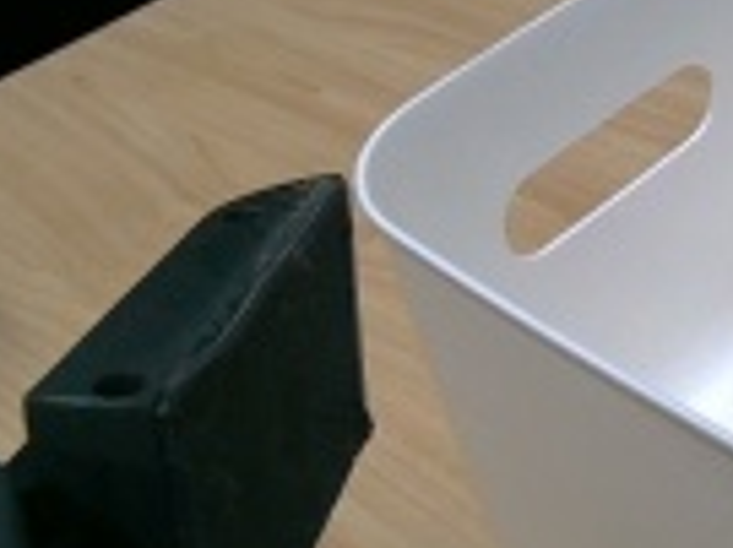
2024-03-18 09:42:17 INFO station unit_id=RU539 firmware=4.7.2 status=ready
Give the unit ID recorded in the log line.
RU539
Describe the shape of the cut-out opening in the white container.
an elongated slot with rounded ends
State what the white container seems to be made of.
plastic
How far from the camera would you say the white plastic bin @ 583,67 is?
29.7 cm
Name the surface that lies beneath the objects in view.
a light wood-grain surface
